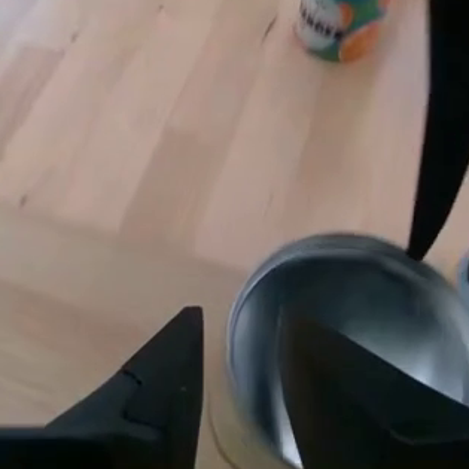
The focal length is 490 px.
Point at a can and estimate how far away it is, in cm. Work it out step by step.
Location: (340, 11)
Edges: (297, 23), (380, 23)
Span in pixels = 380 − 297 = 83 px
Physical span ≈ 5.9 cm
Distance from the camera = focal length × physical span ÷ span in pixels = 490 × 5.9 ÷ 83 = 34.8 cm
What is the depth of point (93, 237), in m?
0.245
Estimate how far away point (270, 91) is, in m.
0.350
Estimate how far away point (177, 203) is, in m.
0.306
